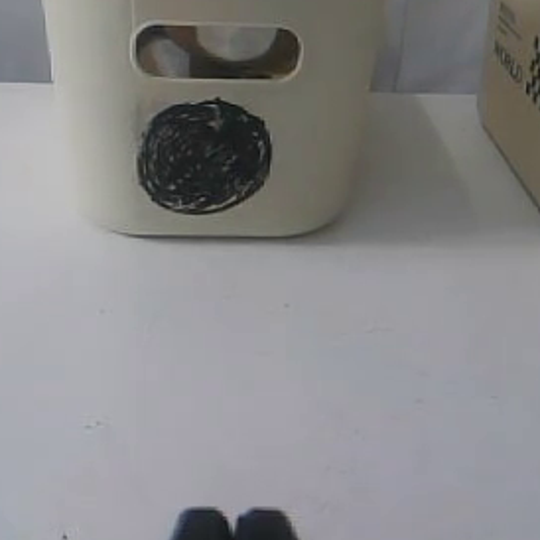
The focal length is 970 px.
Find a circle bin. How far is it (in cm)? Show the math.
Pixel: (176, 156)
Opposite edges: (52, 64), (373, 64)
Apparent span = 373 − 52 = 321 px
Physical span ≈ 15.5 cm
Depth = focal length × physical span / apparent span = 970 × 15.5 / 321 = 46.8 cm
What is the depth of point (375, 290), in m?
0.48
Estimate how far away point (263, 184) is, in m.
0.49
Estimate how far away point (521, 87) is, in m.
0.56
